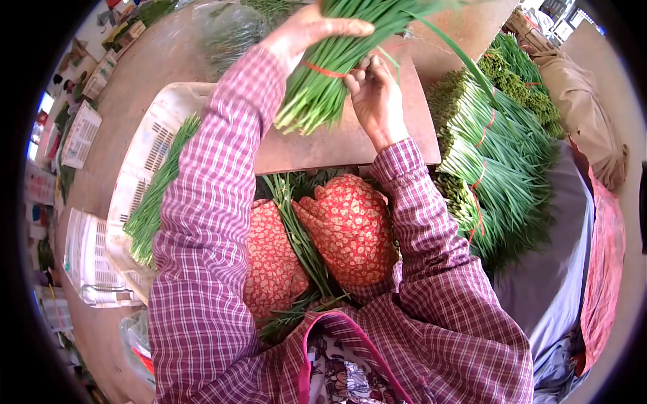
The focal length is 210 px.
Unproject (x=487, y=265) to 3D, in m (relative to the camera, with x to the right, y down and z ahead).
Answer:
(0.494, 0.188, 0.547)

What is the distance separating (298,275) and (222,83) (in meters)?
0.374

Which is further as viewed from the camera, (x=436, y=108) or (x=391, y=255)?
(x=436, y=108)

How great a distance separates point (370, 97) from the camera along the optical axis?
25.9 cm

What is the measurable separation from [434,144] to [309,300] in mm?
425

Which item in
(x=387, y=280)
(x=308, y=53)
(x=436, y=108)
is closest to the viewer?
(x=308, y=53)

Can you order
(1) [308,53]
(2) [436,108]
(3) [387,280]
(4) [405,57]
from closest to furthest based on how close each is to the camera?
1. (1) [308,53]
2. (3) [387,280]
3. (4) [405,57]
4. (2) [436,108]

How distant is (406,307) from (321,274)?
20.2 cm

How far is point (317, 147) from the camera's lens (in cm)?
39.9

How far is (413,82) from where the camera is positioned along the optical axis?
41.2 centimetres

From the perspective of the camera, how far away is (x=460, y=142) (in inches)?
15.00

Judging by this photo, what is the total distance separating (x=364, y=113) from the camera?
0.260m

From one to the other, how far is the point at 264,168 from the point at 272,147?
0.158ft

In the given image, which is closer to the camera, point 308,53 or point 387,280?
point 308,53

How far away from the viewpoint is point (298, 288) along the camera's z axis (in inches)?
15.70

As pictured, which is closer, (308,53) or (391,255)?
(308,53)

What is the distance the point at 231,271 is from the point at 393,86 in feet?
0.998

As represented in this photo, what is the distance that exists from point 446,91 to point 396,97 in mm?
524

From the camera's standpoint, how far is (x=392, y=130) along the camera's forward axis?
0.245 m

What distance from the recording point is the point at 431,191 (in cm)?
27.2

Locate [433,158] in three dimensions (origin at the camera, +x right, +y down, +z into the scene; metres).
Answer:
(0.193, -0.106, 0.386)

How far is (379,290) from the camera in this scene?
362 millimetres

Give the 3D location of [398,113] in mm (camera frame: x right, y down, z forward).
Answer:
(77, -125, 243)
